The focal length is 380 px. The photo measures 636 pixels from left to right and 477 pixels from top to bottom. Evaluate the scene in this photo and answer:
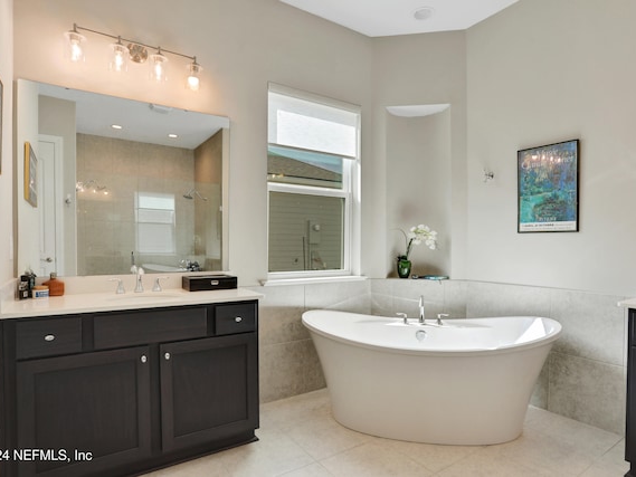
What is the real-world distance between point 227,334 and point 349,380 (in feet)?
2.78

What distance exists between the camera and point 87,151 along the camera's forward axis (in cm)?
238

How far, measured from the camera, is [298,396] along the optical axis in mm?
3100

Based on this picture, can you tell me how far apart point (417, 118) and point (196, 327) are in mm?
2840

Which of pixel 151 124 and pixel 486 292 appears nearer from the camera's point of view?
pixel 151 124

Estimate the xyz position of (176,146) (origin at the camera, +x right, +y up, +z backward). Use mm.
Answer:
(-991, 640, -2654)

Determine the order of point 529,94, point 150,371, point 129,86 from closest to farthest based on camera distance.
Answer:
point 150,371 < point 129,86 < point 529,94

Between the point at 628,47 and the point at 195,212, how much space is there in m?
3.11

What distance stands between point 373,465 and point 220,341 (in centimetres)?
112

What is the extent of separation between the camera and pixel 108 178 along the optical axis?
7.99 feet

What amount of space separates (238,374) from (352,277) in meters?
1.52

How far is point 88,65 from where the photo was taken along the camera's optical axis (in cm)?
236

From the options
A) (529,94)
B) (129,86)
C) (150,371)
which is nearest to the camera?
(150,371)

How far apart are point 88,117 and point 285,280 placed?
178cm

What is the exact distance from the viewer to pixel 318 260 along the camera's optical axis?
11.4ft

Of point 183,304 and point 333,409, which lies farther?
point 333,409

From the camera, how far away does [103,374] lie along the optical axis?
1.92 meters

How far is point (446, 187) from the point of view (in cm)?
351

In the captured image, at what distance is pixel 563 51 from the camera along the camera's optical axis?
2.75m

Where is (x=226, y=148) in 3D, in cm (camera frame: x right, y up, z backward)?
(-68, 68, -283)

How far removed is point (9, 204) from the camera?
203 centimetres

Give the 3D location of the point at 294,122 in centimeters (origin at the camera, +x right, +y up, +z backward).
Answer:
(-20, 99, -323)

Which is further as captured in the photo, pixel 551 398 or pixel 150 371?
pixel 551 398
